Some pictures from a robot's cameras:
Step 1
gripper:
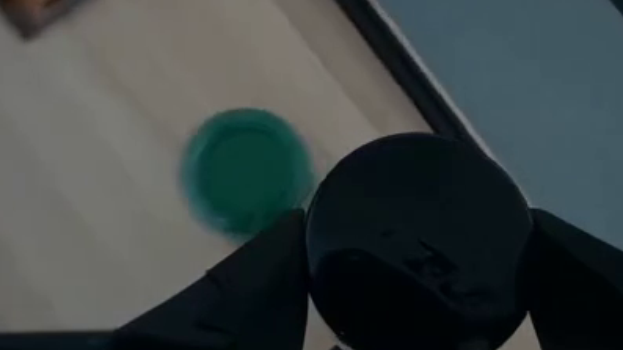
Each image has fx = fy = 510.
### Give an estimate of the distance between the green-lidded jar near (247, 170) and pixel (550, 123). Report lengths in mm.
1281 millimetres

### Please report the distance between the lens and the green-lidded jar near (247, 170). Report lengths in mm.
187 millimetres

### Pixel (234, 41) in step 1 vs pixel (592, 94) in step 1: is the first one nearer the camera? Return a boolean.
True

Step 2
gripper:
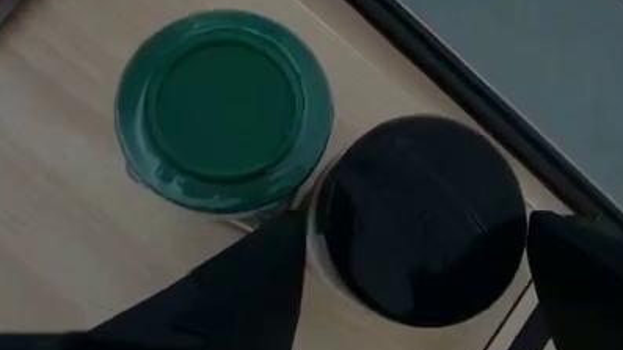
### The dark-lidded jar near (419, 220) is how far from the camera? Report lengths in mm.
95 millimetres

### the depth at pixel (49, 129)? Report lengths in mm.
210 millimetres

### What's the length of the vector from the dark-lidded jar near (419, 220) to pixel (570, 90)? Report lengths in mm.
1345 millimetres

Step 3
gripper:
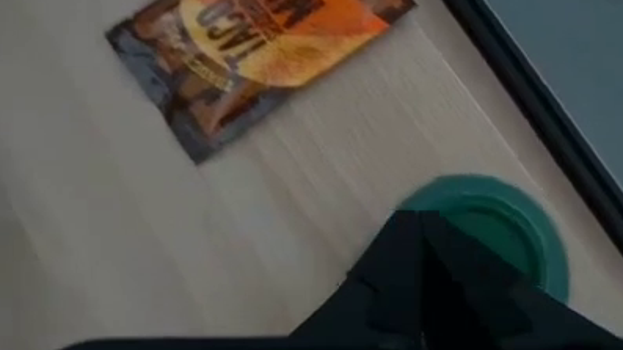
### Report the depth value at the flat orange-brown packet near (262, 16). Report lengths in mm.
232 millimetres

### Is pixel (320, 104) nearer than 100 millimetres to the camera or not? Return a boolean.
False

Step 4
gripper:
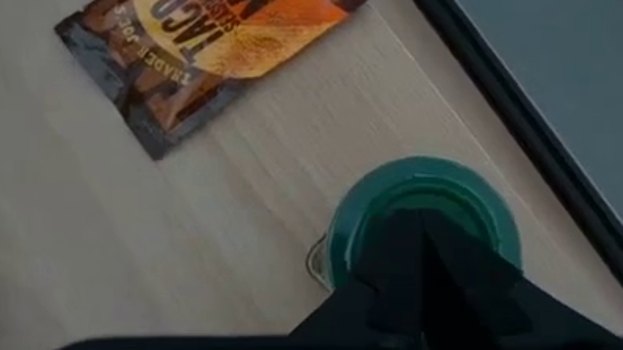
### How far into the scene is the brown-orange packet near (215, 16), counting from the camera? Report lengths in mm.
229 millimetres

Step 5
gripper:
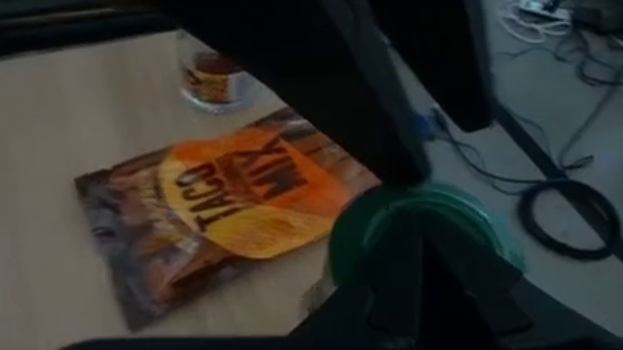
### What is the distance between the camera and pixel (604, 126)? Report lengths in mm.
1683 millimetres

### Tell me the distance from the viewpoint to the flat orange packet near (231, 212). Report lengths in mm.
224 millimetres

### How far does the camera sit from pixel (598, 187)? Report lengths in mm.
1509 millimetres

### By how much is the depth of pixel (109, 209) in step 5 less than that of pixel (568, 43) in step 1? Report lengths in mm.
1083 millimetres

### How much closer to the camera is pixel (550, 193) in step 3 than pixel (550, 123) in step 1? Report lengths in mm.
922 millimetres

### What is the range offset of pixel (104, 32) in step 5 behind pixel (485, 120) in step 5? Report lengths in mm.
375 millimetres

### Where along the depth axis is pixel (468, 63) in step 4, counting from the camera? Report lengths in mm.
378 millimetres

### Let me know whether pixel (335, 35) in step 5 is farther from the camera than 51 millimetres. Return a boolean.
True

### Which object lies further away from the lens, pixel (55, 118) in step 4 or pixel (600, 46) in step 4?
Pixel (600, 46) in step 4

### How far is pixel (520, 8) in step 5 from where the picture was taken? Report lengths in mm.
2089 millimetres

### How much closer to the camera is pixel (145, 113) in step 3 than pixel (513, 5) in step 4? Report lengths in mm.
1005 millimetres

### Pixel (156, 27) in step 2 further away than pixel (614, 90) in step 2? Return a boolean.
False

